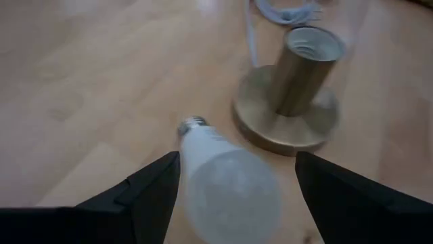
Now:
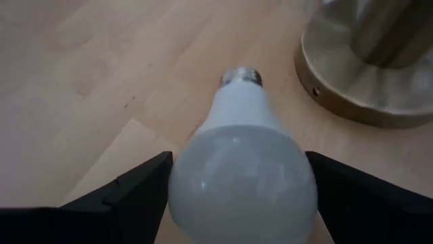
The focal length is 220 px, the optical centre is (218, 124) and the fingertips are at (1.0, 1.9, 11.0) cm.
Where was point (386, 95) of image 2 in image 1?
[289, 134]
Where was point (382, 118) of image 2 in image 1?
[288, 149]
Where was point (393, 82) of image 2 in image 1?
[293, 125]
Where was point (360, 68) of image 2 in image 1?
[273, 117]
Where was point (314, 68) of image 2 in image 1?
[243, 116]
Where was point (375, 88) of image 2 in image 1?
[283, 130]
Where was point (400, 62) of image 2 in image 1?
[295, 112]
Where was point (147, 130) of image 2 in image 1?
[112, 152]
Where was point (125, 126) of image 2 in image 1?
[94, 147]
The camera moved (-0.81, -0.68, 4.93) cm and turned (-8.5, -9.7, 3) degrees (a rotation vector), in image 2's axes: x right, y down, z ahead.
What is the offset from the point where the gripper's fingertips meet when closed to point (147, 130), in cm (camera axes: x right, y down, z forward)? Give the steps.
In image 1: (112, 152)
Lens distortion: small
Corrected for the turn = (112, 152) rotated by (8.5, 9.7, -3) degrees = (156, 123)
Parallax in x = 156 - 147 = 9 px, too small to triangulate
Estimated depth ~ 14.0 cm
Right of the camera = (x - centre x) * depth / focal length = (147 - 218) * 14.0 / 220 = -4.5 cm
Down from the camera = (y - centre y) * depth / focal length = (130 - 124) * 14.0 / 220 = 0.4 cm
Offset = (right, down, depth) - fingertips = (-4.5, 0.4, 14.0) - (1.0, 1.9, 11.0) = (-5.5, -1.5, 3.0) cm
Between the fingers? no
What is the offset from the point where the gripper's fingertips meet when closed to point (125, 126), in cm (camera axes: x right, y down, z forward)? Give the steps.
In image 1: (94, 147)
Lens distortion: small
Corrected for the turn = (94, 147) rotated by (8.5, 9.7, -3) degrees = (140, 119)
Parallax in x = 140 - 125 = 15 px
Pixels from centre = 140 - 218 = -78 px
Depth = (focal length * move right - pixels from centre * move ahead) / parallax = (220 * (-0.81) - (-78) * 4.93) / 15 = (-178.2 - (-384.54)) / 15 = 206.34 / 15 = 13.8 cm
Right of the camera = (x - centre x) * depth / focal length = (125 - 218) * 13.8 / 220 = -5.8 cm
Down from the camera = (y - centre y) * depth / focal length = (126 - 124) * 13.8 / 220 = 0.1 cm
Offset = (right, down, depth) - fingertips = (-5.8, 0.1, 13.8) - (1.0, 1.9, 11.0) = (-6.8, -1.8, 2.8) cm
Between the fingers? no
